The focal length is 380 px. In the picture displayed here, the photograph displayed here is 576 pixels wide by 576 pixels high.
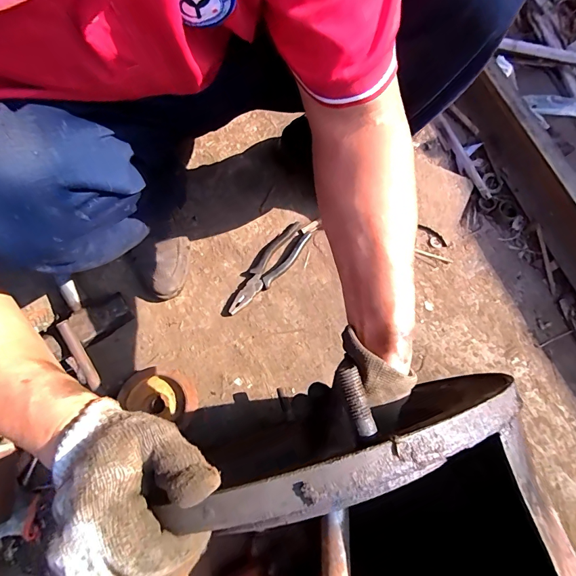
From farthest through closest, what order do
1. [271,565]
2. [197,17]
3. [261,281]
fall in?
[261,281], [271,565], [197,17]

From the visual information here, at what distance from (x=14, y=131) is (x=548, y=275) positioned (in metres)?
0.793

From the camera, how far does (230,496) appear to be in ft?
0.705

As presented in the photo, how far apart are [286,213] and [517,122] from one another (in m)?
0.449

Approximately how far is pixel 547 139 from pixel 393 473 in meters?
0.711

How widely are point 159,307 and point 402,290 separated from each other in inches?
18.33

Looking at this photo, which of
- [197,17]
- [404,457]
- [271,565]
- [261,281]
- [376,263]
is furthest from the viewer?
[261,281]

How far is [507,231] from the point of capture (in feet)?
2.333

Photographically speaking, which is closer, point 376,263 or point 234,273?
point 376,263

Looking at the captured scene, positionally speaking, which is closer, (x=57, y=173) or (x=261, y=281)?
(x=57, y=173)

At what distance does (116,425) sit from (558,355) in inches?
27.55

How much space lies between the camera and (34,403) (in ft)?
0.927

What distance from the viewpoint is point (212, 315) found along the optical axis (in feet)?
2.162

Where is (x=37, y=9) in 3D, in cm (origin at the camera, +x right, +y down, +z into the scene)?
(-13.6, -15.1, 20.4)

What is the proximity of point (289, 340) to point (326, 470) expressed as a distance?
0.442m

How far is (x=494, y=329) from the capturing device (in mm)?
663

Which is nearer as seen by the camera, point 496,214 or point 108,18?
point 108,18

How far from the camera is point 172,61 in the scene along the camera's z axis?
0.264 metres

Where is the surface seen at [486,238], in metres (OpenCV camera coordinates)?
(0.376, -0.093, 0.716)

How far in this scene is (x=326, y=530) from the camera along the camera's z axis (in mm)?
329

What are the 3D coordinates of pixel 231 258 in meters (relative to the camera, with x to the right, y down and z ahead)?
(-0.103, -0.054, 0.688)

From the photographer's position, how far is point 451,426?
227mm

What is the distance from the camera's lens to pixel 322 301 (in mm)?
670
